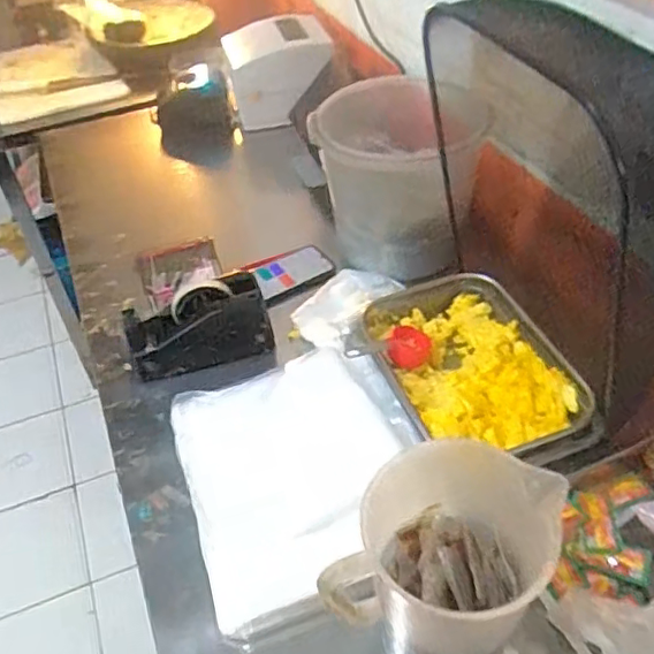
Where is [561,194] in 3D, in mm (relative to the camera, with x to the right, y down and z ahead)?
(317, -180, 883)

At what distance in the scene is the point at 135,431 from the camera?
2.720 ft

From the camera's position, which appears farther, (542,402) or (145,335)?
(145,335)

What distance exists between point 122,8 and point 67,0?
0.125 m

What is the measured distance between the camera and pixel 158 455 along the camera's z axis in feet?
2.625

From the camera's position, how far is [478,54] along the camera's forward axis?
0.805 metres

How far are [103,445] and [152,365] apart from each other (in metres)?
0.991

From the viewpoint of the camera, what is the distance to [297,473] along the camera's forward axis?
0.763 metres

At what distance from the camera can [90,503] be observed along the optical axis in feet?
5.542

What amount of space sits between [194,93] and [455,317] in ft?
2.464

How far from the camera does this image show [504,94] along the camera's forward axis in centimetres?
84.3

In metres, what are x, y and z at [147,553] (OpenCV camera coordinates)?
(-0.199, 0.251, 0.724)

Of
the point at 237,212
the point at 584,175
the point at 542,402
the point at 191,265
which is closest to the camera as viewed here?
the point at 542,402

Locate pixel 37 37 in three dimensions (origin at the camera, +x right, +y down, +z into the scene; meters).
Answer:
(-0.755, -0.755, 1.700)

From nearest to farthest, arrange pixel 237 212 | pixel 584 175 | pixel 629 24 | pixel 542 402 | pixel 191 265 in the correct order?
1. pixel 629 24
2. pixel 542 402
3. pixel 584 175
4. pixel 191 265
5. pixel 237 212

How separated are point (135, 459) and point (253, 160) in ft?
2.608

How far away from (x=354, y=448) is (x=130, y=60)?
1177 millimetres

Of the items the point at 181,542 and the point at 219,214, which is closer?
the point at 181,542

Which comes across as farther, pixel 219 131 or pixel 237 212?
pixel 237 212

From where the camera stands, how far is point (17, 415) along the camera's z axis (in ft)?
6.158

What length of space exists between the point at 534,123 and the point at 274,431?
0.523 meters

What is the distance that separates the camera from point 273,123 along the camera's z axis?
1.320 metres

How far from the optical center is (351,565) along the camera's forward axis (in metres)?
0.490
